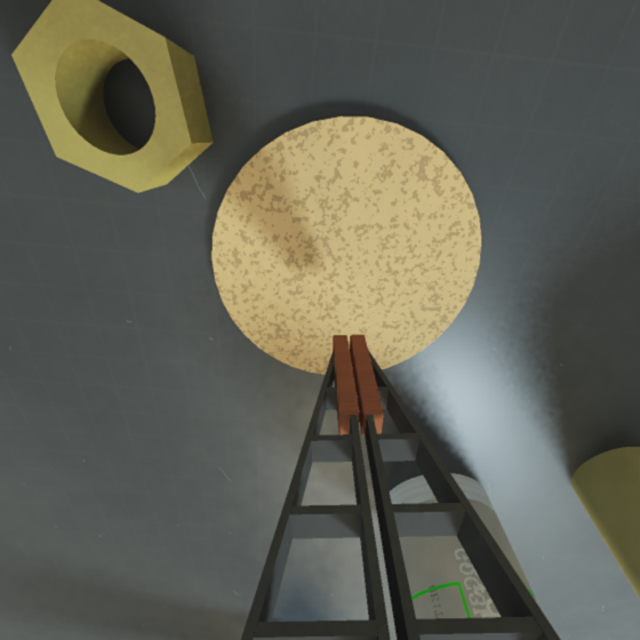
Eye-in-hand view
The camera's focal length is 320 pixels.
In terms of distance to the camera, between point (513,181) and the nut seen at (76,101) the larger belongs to point (513,181).
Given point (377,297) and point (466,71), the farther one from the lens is point (377,297).
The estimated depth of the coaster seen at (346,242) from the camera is 117 mm.
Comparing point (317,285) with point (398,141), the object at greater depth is point (317,285).
